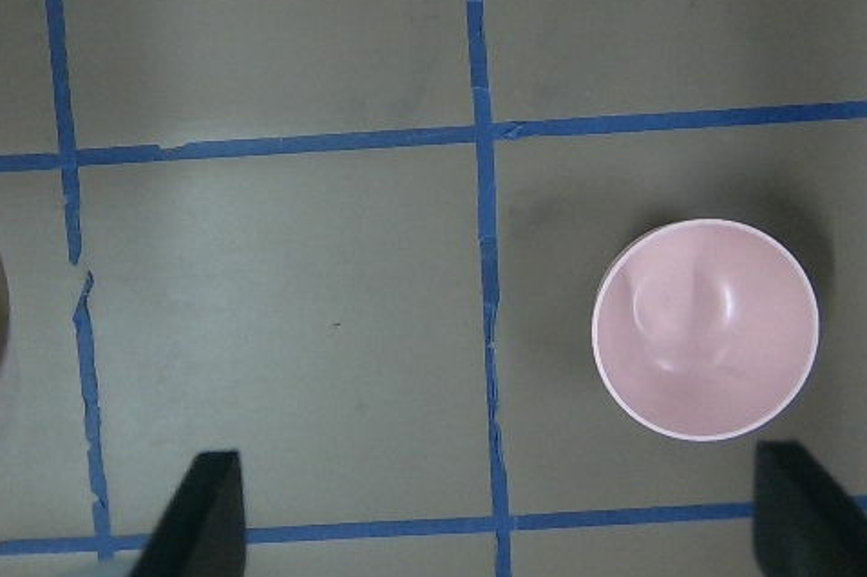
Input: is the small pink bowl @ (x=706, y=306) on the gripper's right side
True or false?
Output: true
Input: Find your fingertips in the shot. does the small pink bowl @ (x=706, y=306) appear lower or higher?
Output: In the shot, the small pink bowl @ (x=706, y=306) appears higher than the fingertips.
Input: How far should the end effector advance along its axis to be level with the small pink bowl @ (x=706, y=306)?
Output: The fingertips would draw even with the small pink bowl @ (x=706, y=306) after a forward move of 0.332 m.
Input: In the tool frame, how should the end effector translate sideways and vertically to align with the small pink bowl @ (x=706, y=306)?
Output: The alignment correction needed for the small pink bowl @ (x=706, y=306) in the tool frame is 0.148 m to the right and 0.061 m down.
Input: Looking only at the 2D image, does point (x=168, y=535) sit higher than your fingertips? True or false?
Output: False.
